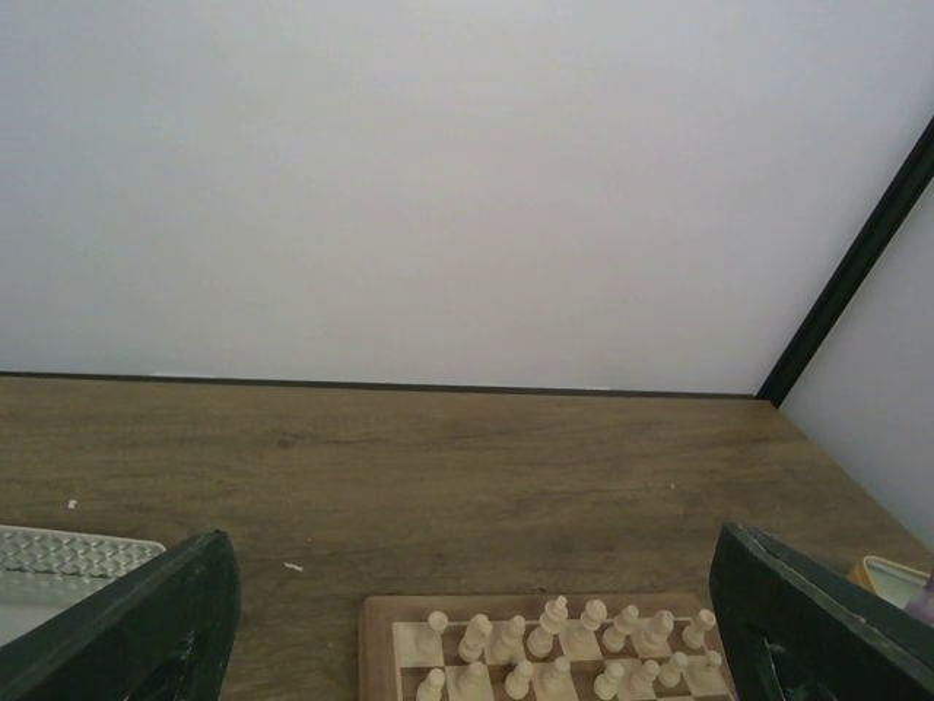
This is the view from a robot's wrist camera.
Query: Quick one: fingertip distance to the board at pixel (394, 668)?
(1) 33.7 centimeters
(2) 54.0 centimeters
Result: (1)
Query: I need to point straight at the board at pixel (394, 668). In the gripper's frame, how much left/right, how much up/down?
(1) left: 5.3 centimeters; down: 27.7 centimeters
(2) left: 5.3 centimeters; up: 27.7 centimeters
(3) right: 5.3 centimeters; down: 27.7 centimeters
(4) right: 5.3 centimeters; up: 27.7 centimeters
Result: (1)
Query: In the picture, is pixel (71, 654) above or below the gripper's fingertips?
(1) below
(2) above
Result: (1)
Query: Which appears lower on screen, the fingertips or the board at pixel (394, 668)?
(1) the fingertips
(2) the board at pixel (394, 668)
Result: (2)
